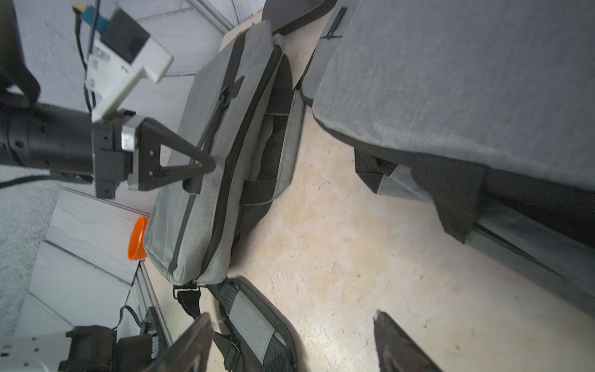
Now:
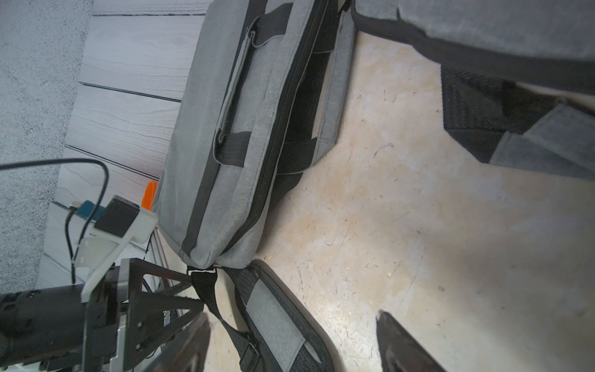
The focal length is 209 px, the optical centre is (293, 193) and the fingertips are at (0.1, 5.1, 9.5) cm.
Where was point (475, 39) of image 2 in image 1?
[345, 132]
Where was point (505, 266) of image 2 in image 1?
[389, 256]
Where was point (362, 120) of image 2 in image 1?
[310, 164]
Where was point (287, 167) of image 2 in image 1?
[253, 199]
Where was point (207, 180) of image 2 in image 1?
[187, 210]
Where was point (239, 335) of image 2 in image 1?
[223, 338]
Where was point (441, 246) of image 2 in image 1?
[357, 248]
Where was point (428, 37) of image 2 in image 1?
[326, 127]
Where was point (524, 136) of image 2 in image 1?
[390, 177]
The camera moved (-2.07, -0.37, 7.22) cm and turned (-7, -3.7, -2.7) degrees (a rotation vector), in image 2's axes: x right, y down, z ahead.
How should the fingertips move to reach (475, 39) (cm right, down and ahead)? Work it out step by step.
Same point in image 1: (345, 132)
Lens distortion: small
Without the rotation = (345, 132) rotated by (7, 3.7, 2.7) degrees = (366, 105)
Parallax in x = 366 - 475 = -109 px
Pixels from centre = 366 - 293 = 73 px
Depth = (focal length * move right - pixels from centre * move ahead) / parallax = (209 * (-2.07) - 73 * 7.22) / (-109) = (-432.63 - 527.06) / (-109) = -959.69 / (-109) = 8.8 cm
Right of the camera ~ 7.7 cm
Down from the camera ~ -6.1 cm
Offset = (right, down, depth) - fingertips = (7.7, -6.1, 8.8) - (0.1, 5.1, 9.5) = (7.6, -11.2, -0.7) cm
Between the fingers? no
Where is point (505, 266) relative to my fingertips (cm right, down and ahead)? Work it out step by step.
Same point in image 1: (389, 256)
Lens distortion: small
Without the rotation = (389, 256) rotated by (7, 3.7, 2.7) degrees = (400, 235)
Parallax in x = 400 - 505 = -105 px
Pixels from centre = 400 - 293 = 107 px
Depth = (focal length * move right - pixels from centre * move ahead) / parallax = (209 * (-2.07) - 107 * 7.22) / (-105) = (-432.63 - 772.54) / (-105) = -1205.17 / (-105) = 11.5 cm
Right of the camera ~ 11.7 cm
Down from the camera ~ 3.7 cm
Offset = (right, down, depth) - fingertips = (11.7, 3.7, 11.5) - (0.1, 5.1, 9.5) = (11.6, -1.4, 2.0) cm
Between the fingers? no
